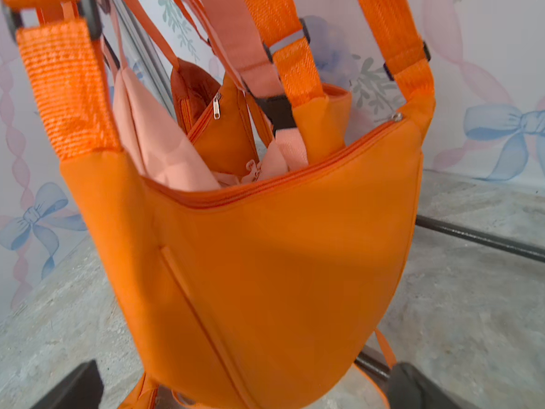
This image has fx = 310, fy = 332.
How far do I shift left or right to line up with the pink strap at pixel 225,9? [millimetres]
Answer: 23 to the left
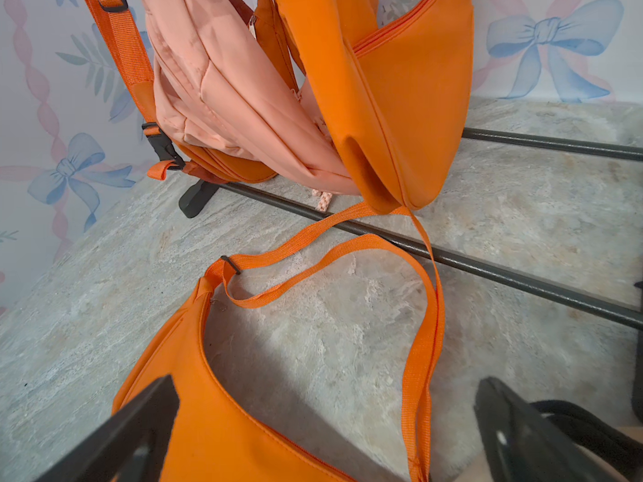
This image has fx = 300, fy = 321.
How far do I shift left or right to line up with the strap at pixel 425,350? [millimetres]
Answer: 79 to the right
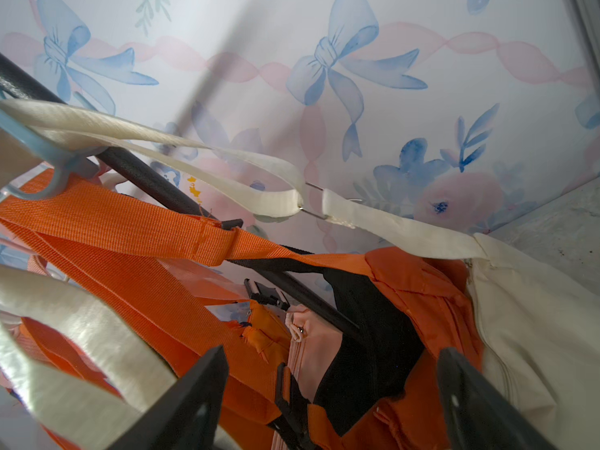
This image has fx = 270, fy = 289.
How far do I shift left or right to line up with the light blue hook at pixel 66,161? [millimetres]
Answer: 165 to the left
